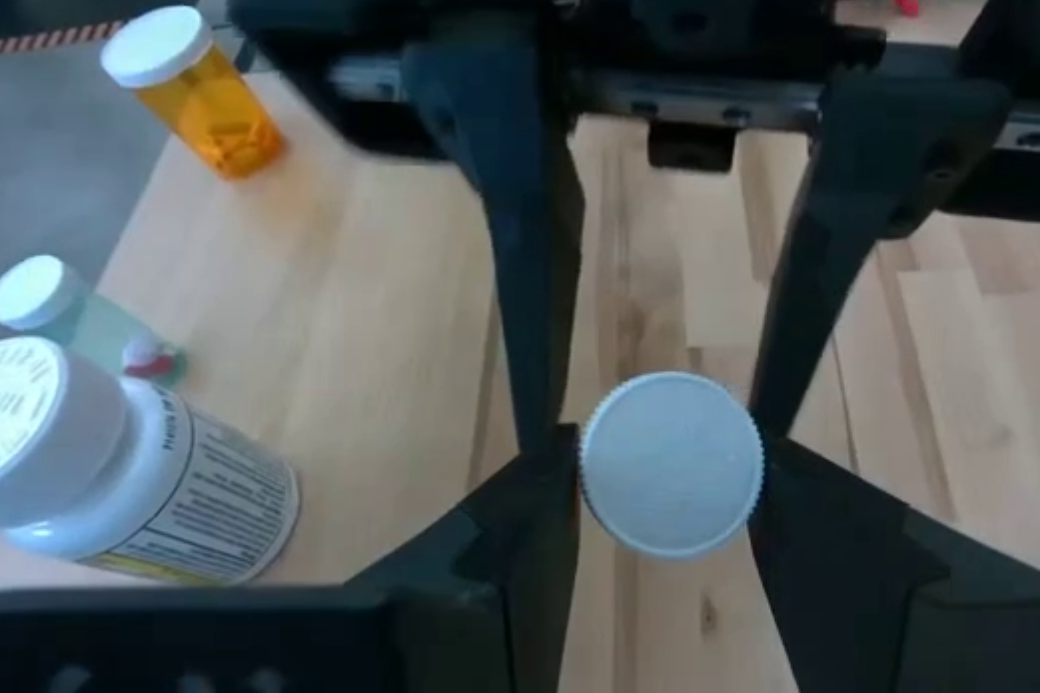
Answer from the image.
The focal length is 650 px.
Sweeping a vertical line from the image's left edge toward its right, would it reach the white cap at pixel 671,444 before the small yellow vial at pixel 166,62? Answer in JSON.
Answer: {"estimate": "no"}
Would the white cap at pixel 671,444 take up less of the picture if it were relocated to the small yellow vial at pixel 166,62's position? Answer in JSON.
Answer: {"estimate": "yes"}
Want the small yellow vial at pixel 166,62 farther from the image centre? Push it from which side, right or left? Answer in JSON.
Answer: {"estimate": "right"}
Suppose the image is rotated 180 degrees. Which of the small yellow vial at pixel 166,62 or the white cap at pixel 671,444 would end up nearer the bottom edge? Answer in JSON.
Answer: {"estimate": "the small yellow vial"}
